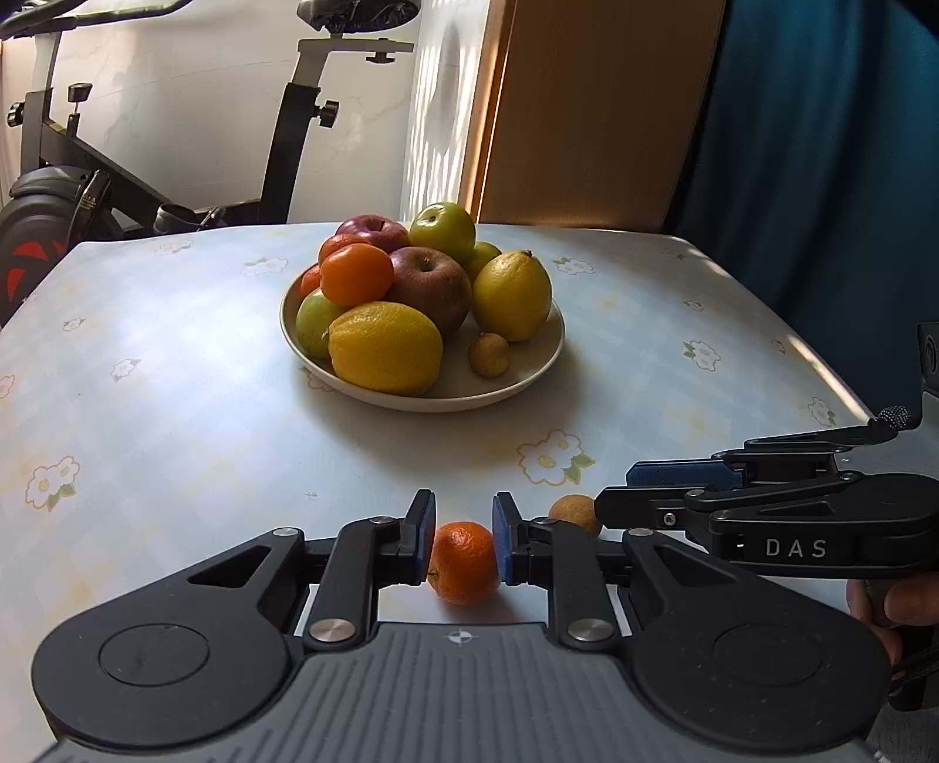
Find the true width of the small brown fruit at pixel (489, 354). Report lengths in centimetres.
approx. 2.7 centimetres

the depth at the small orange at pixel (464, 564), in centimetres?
approx. 15.0 centimetres

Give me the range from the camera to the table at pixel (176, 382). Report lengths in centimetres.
approx. 24.5 centimetres

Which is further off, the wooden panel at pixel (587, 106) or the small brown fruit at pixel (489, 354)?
the wooden panel

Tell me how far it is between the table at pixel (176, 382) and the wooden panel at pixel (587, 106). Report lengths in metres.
approx. 0.533 metres

